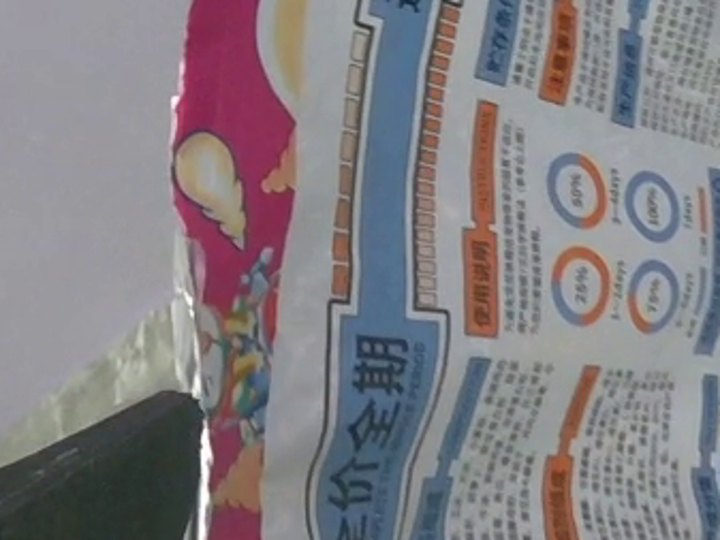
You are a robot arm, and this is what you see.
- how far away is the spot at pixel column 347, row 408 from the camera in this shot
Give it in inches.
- about 9.6 in
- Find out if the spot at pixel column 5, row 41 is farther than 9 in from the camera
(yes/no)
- yes
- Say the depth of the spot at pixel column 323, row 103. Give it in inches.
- about 9.5 in
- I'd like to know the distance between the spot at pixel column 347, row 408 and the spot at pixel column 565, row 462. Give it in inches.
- about 3.3 in
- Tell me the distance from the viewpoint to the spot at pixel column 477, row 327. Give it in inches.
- about 10.4 in
